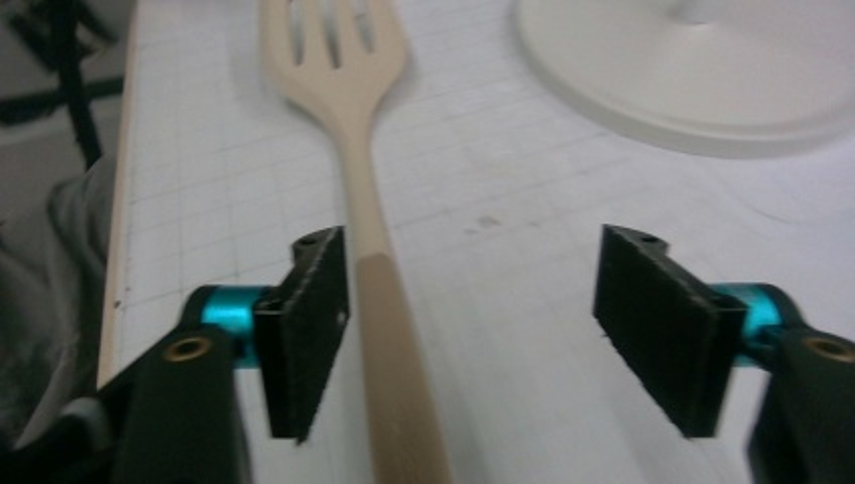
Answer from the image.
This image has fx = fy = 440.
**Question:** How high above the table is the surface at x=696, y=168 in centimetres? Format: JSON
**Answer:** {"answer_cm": 0.0}

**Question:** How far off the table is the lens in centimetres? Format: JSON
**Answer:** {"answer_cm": 16.1}

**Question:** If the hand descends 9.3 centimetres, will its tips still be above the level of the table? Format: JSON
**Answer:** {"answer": false}

